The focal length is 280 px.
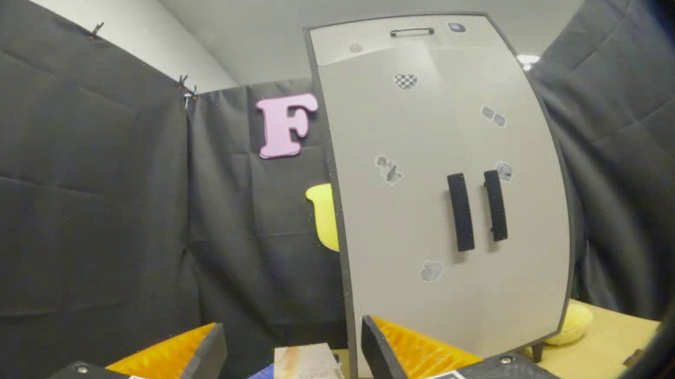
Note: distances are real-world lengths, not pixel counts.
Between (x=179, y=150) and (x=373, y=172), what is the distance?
92.4cm

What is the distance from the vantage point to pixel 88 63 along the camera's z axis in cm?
60.7

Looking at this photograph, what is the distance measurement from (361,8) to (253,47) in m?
1.21

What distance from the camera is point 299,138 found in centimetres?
114.0

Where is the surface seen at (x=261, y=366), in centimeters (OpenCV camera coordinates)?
(-27.6, 86.1, 92.4)

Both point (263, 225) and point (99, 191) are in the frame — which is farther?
point (263, 225)

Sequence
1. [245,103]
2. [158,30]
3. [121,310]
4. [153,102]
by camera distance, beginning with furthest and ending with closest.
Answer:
[158,30], [245,103], [153,102], [121,310]

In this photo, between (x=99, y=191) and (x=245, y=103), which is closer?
(x=99, y=191)

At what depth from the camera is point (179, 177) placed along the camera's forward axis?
1014mm

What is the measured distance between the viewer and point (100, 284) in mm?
544

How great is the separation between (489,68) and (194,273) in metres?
1.22

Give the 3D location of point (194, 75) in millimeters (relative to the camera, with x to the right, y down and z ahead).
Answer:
(-1156, -1109, 1920)

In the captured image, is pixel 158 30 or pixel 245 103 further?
pixel 158 30

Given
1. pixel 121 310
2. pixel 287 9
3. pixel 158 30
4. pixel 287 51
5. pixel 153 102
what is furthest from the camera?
pixel 287 51

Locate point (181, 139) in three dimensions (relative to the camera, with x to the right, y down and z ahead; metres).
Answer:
(-0.689, -0.260, 1.081)

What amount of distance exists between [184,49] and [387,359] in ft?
8.39

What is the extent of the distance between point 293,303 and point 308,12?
2.59 metres

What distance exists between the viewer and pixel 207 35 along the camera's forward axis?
211.0 centimetres

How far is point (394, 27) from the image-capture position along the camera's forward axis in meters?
0.59

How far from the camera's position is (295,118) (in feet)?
3.83

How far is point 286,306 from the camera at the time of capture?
3.168 ft

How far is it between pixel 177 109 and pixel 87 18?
0.93 metres

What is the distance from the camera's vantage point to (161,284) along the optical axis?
2.567ft
